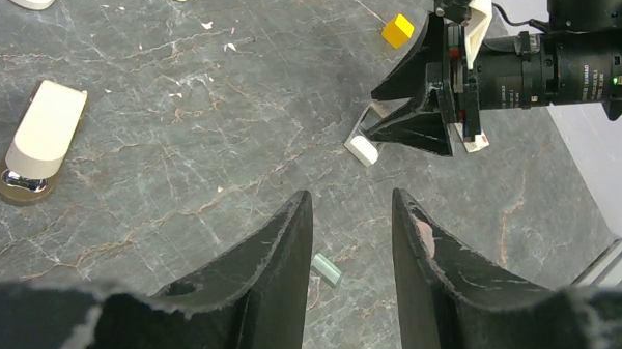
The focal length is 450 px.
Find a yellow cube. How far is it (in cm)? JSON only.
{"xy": [399, 28], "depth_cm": 51.3}
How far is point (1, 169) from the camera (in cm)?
22.3
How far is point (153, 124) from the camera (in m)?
0.299
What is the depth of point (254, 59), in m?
0.381
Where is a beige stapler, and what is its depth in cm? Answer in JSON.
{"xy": [27, 169], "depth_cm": 20.8}
